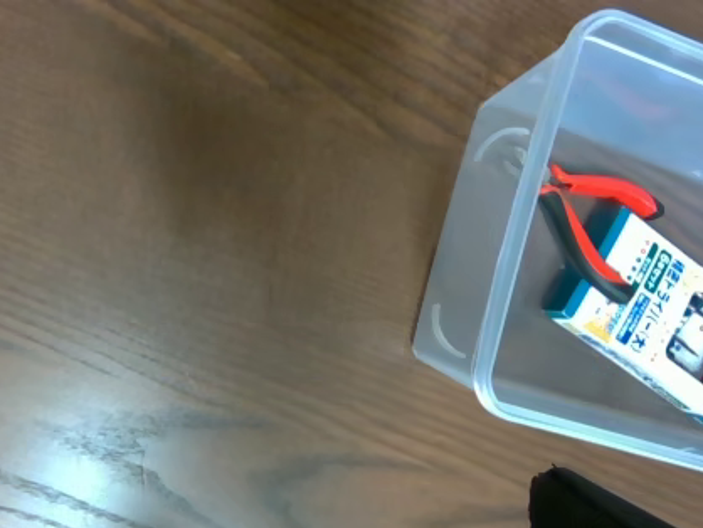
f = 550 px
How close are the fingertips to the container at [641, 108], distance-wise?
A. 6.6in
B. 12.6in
B
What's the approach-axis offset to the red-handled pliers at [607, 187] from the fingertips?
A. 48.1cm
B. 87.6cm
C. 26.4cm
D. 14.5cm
C
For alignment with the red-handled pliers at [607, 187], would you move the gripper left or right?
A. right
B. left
A
